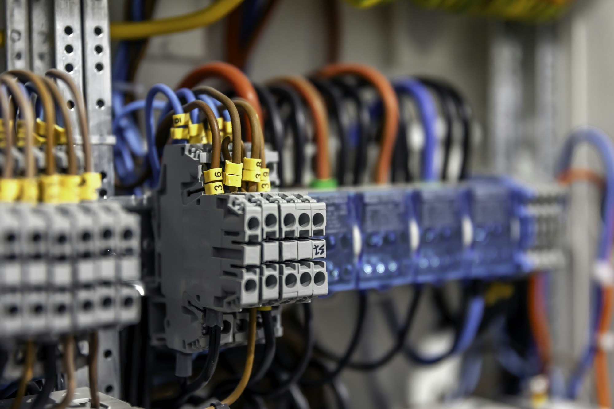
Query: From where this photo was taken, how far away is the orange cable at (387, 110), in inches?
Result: ~14.3 inches
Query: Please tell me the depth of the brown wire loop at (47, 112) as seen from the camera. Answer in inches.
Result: ~10.4 inches
